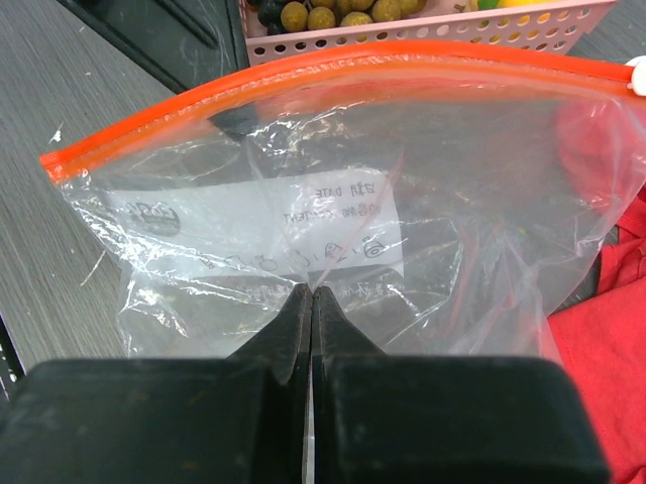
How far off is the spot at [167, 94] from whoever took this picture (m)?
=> about 0.360 m
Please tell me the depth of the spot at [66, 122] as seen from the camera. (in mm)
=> about 354 mm
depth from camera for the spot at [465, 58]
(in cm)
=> about 13.2 cm
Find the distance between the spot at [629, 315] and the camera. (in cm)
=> about 26.2 cm
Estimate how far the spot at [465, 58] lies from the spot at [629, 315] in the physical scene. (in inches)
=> about 9.1 in
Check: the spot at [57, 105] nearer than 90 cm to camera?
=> yes
